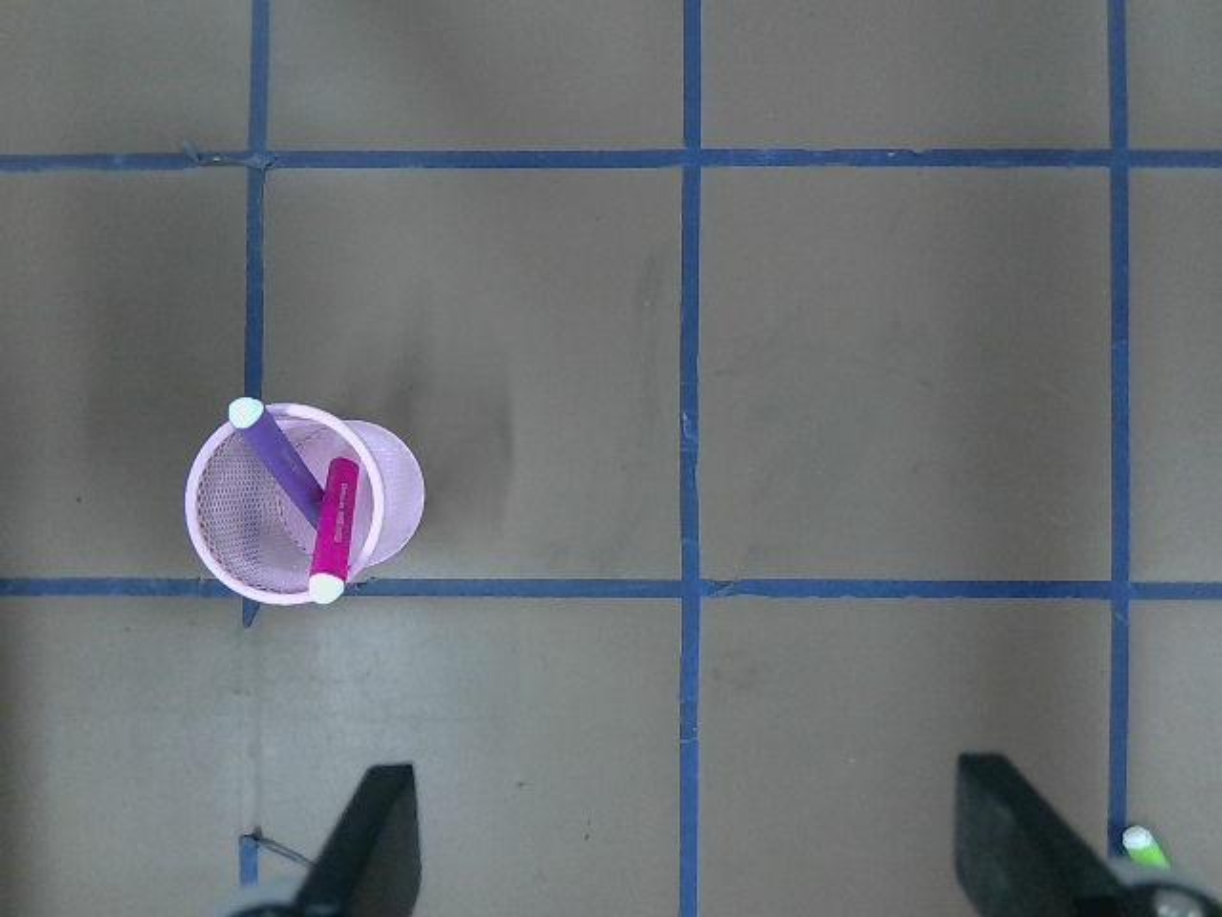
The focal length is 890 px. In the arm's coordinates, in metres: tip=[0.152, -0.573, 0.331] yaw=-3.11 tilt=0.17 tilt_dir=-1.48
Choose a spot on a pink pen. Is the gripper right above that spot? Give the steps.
Pink pen: pixel (329, 568)
Going straight down, the gripper lands at: (646, 598)
Offset right in the picture ≈ -0.140 m
Offset up in the picture ≈ 0.026 m
Picture right, in the arm's axes = (cos(yaw), sin(yaw)) = (cos(-3.11), sin(-3.11)) = (-1.000, -0.032)
Picture up, in the arm's axes = (-sin(yaw), cos(yaw)) = (0.032, -1.000)
Move = offset right × picture right + offset up × picture up = -0.140 × (-1.000, -0.032) + 0.026 × (0.032, -1.000) = (0.141, -0.022) m
Goal = tip + move = (0.152, -0.573) + (0.141, -0.022) = (0.293, -0.595) m
Distance to move = √(0.141² + (-0.022)²) = 0.143 m
Lined up (within 0.02 m)? 0.143 ≥ 0.02, so no
